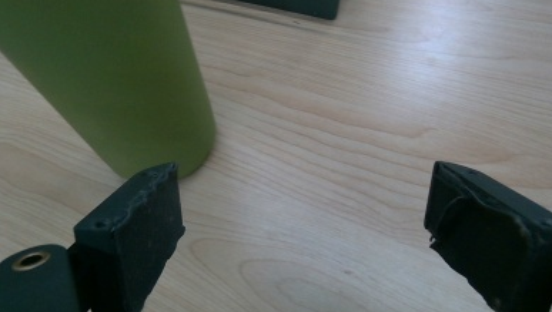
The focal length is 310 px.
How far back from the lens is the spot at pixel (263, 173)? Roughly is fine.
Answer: About 19 cm
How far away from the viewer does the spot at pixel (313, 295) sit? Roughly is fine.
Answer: About 15 cm
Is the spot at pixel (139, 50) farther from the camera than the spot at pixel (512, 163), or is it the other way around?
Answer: The spot at pixel (512, 163)
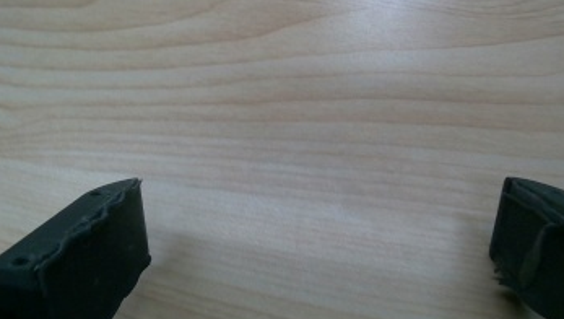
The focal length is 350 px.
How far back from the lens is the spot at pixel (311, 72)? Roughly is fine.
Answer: About 13 cm
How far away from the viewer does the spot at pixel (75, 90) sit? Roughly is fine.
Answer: About 13 cm
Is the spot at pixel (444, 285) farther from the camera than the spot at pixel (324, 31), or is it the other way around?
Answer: The spot at pixel (324, 31)
